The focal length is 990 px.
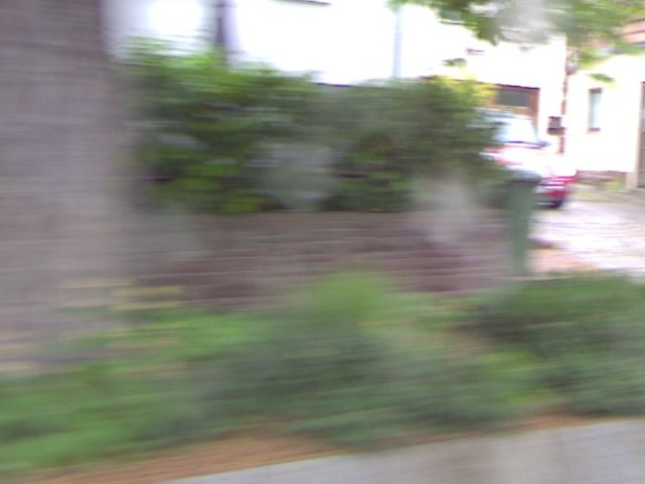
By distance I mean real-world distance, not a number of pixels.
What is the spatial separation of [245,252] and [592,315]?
3764mm

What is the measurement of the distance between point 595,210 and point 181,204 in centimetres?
770

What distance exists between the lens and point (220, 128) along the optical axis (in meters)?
8.16

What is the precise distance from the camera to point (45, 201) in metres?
4.67

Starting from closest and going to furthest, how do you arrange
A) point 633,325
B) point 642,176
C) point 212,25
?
point 633,325 → point 212,25 → point 642,176

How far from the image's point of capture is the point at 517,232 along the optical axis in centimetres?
966

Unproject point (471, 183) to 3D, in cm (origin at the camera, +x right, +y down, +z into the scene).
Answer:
(134, -50, 901)

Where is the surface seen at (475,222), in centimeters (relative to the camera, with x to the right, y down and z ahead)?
(136, -16, 891)

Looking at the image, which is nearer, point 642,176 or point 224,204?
point 224,204

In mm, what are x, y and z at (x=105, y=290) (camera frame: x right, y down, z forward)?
(-965, 209, 5019)

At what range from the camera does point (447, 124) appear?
928 cm

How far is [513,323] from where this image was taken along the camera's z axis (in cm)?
523

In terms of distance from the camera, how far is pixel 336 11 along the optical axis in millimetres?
12625

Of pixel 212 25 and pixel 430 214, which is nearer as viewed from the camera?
pixel 430 214

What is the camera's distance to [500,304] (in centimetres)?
539

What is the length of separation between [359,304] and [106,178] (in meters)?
1.40

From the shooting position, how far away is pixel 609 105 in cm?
1934

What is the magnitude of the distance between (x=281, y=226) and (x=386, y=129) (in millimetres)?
1181

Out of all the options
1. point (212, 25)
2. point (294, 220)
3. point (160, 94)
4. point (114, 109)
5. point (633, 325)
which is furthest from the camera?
point (212, 25)

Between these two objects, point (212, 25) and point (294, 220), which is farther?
point (212, 25)

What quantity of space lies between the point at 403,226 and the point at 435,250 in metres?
0.38

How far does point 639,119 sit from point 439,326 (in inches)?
529

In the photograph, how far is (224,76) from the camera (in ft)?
28.4
